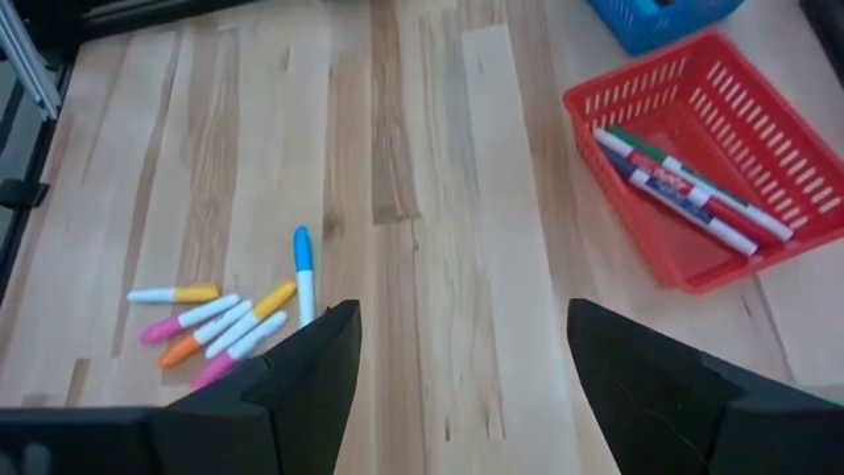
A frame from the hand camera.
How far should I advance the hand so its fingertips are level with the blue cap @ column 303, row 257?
21.3 cm
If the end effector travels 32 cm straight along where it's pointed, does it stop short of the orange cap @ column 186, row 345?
No
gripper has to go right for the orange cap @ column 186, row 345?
No
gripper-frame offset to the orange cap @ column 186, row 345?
19.5 cm to the left, then 13.8 cm down, then 18.5 cm forward
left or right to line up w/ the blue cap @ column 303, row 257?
Left
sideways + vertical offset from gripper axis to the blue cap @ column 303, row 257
10.4 cm to the left, then 7.6 cm down
